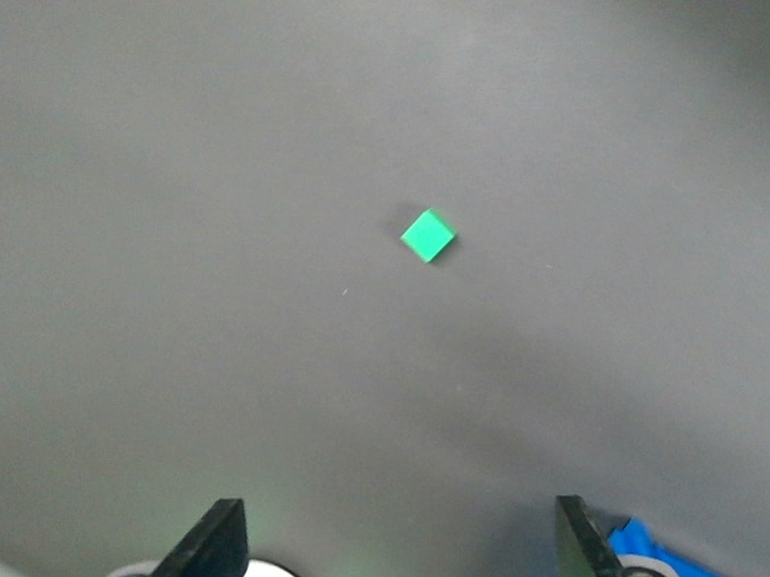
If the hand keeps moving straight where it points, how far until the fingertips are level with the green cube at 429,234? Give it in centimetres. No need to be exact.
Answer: The green cube at 429,234: 34 cm.
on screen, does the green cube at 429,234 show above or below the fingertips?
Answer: In the photo, the green cube at 429,234 is above the fingertips.
